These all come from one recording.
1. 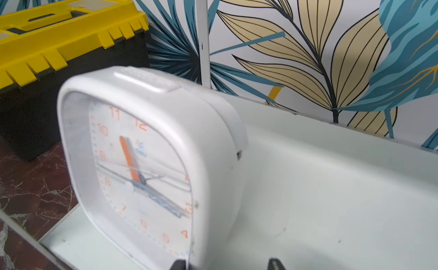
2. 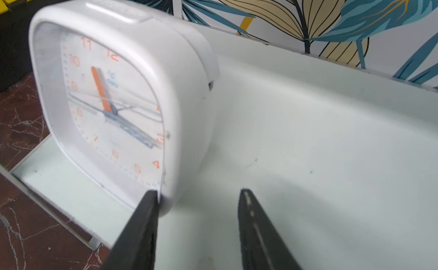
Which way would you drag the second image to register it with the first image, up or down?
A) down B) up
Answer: A
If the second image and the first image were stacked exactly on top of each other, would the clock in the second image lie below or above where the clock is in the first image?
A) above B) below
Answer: A
